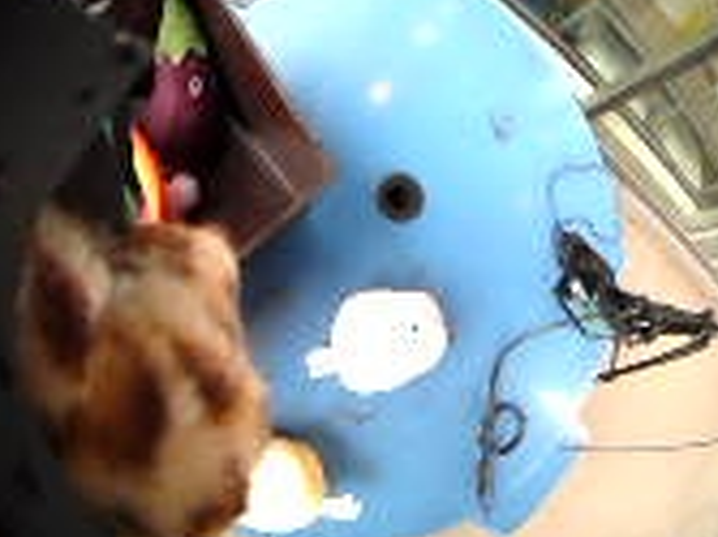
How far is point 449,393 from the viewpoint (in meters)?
0.48

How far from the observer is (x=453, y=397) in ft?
1.58

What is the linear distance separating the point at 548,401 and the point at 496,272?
10.26 inches

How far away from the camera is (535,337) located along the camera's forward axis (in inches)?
20.75

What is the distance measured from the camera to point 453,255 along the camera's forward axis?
0.51 m

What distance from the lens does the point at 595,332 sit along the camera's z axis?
53.0 cm

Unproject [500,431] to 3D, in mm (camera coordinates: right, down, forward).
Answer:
(208, 284, 497)

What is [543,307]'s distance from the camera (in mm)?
534

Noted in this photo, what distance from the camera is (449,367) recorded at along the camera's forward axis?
48.6 cm

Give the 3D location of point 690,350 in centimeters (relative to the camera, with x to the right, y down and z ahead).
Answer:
(73.5, 27.1, 52.2)

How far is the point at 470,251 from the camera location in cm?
51.4

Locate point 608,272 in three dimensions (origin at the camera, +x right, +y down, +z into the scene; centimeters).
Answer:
(43.0, 3.5, 47.3)

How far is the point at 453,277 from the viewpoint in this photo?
1.653ft
